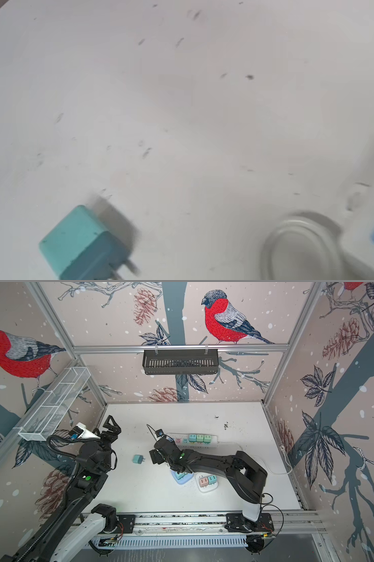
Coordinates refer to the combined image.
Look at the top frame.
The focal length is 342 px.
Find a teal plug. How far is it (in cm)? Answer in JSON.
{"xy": [82, 250], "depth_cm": 22.4}
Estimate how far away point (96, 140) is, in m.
0.297
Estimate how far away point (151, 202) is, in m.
0.263
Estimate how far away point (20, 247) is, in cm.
26.3
